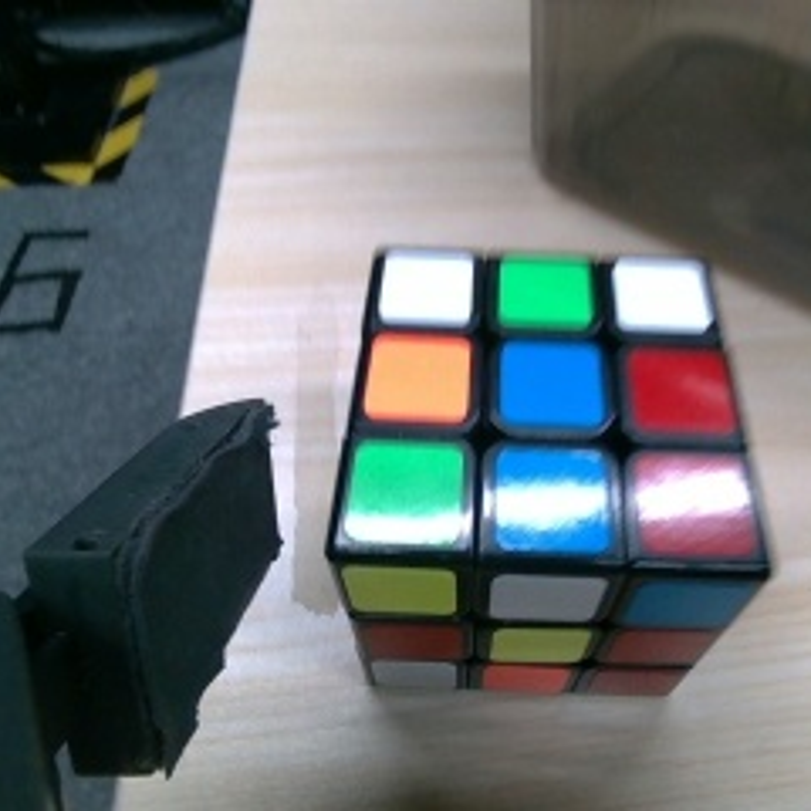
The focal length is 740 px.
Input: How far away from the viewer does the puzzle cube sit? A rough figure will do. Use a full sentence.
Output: From the viewpoint of this photo, the puzzle cube is 0.09 m away.
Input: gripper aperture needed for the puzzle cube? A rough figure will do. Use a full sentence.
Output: The true width of the puzzle cube is 0.05 m.
